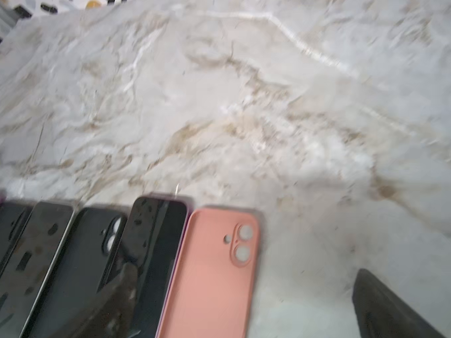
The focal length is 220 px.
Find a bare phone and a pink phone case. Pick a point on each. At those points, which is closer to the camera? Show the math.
Bare phone: at (0, 327), depth ≈ 23.3 cm
Pink phone case: at (204, 318), depth ≈ 19.7 cm
Comparison: 19.7 < 23.3
Closer to the camera: pink phone case
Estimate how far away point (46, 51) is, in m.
0.488
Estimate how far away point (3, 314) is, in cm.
23.8
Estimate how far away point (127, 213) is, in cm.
26.3
